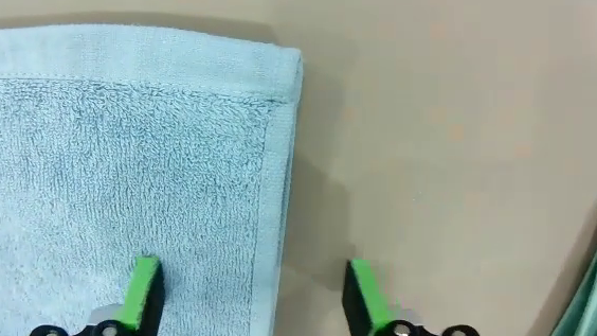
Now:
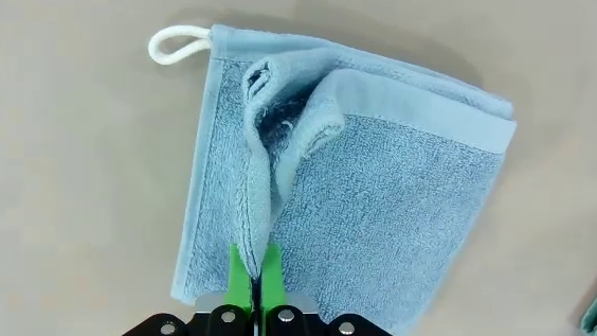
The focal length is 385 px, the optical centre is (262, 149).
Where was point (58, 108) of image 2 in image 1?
out of view
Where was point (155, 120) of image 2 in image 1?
out of view
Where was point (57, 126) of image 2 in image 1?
out of view
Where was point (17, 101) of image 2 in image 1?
out of view
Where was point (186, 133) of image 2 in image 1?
out of view
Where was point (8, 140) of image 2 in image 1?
out of view
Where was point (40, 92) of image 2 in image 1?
out of view
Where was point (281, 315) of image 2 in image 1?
on the gripper
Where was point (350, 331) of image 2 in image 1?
on the gripper
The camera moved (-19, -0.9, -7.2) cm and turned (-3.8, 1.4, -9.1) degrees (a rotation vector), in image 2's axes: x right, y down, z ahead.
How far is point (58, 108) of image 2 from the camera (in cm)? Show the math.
In image 1: out of view, so can't triangulate
Estimated depth: about 20.6 cm
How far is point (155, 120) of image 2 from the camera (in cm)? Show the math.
In image 1: out of view, so can't triangulate
Estimated depth: about 20.8 cm
